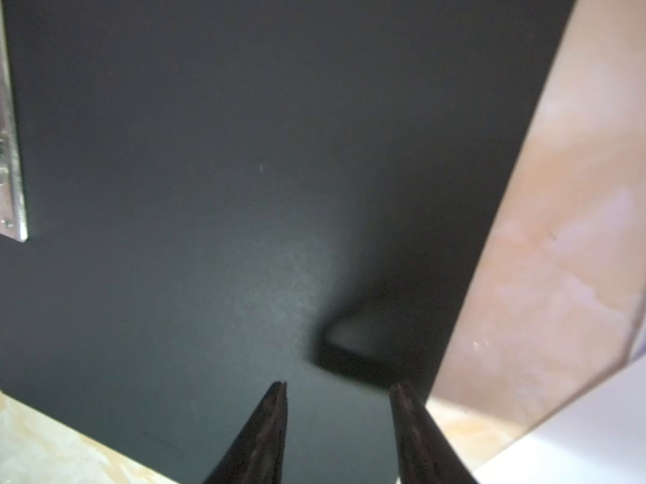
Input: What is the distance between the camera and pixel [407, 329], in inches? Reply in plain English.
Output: Estimated at 3.8 inches.
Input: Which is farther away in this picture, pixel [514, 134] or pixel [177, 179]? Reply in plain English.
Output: Pixel [177, 179] is further.
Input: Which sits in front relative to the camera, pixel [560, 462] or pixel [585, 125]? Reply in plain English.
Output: Pixel [585, 125], by the look of it.
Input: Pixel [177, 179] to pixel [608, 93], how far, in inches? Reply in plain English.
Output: Roughly 5.5 inches in a straight line.
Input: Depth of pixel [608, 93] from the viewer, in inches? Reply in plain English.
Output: Around 2.6 inches.
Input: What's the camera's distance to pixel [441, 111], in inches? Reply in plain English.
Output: I'd estimate 3.1 inches.
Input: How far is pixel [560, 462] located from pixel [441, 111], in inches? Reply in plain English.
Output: About 4.8 inches, straight-line.
